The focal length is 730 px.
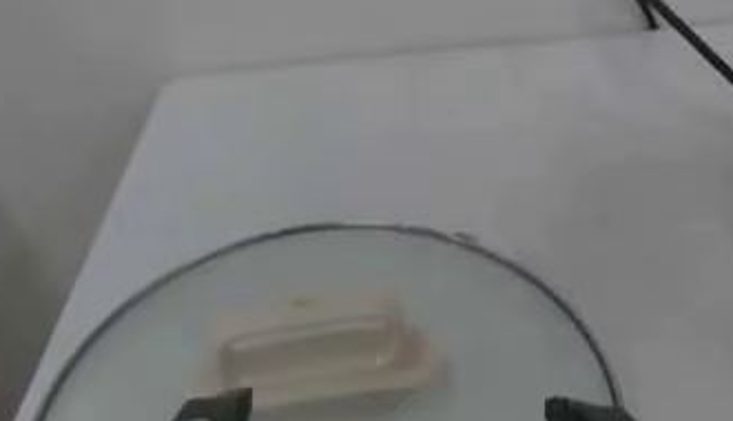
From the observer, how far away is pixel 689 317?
385mm

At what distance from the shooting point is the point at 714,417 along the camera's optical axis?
33.5 centimetres

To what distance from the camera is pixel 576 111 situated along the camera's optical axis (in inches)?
22.08

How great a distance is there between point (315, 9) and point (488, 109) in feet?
0.594

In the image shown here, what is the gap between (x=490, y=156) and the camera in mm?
521

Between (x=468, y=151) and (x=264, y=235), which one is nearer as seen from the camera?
(x=264, y=235)

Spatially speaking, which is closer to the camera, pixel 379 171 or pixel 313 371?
pixel 313 371

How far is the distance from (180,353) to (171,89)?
32.5cm

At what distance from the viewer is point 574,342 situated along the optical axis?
0.373m

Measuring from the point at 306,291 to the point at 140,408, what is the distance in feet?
0.358

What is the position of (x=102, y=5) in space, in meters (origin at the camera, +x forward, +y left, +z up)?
(0.625, 0.226, 0.175)

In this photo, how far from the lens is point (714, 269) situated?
413 mm

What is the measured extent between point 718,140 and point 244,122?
353 mm

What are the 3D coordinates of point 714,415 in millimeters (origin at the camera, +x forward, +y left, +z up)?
(335, -161, -95)

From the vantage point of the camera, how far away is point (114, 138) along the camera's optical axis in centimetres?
69.6

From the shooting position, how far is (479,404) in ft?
1.129

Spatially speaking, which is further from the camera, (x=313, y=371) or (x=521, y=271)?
(x=521, y=271)
